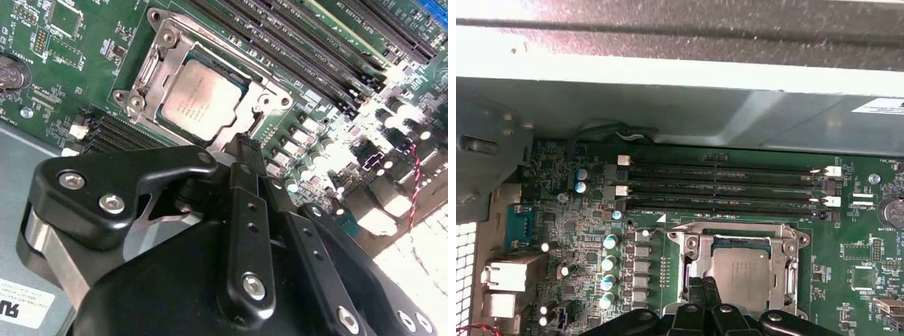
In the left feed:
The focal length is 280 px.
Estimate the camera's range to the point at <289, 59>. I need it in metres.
It's about 0.167 metres away.
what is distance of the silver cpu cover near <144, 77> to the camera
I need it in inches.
Close to 6.7 inches.
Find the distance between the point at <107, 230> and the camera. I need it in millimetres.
It's 67 millimetres away.
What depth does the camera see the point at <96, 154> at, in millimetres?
Roughly 85 millimetres from the viewpoint.
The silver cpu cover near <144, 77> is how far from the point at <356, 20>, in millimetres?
About 130 millimetres, straight-line.
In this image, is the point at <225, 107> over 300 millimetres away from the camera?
no
